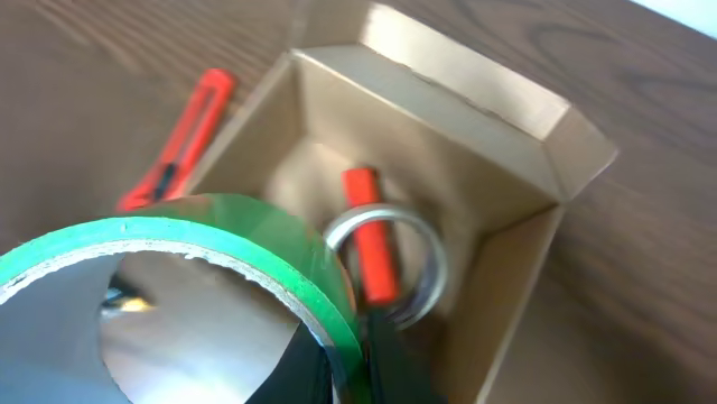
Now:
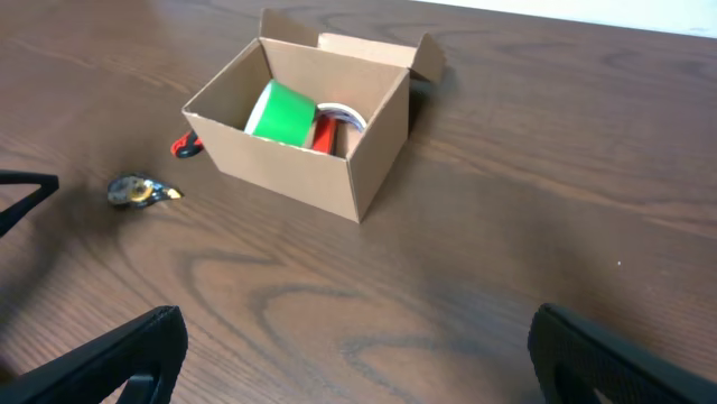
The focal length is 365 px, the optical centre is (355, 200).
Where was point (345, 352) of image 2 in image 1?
out of view
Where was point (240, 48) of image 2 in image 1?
out of view
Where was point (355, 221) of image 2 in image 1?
hidden
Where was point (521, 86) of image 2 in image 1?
[647, 161]
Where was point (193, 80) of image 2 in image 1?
[146, 45]
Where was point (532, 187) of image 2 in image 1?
[652, 349]
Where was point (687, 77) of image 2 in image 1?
out of view
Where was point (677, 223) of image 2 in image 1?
out of view
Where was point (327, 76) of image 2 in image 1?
[405, 144]
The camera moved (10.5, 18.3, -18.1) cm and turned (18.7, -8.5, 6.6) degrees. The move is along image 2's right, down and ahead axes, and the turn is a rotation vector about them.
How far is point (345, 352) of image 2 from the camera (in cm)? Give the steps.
Same point in image 1: out of view, so can't triangulate
Depth ≈ 30.6 cm
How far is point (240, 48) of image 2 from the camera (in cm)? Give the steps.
Same point in image 1: out of view, so can't triangulate
Depth ≈ 60.7 cm
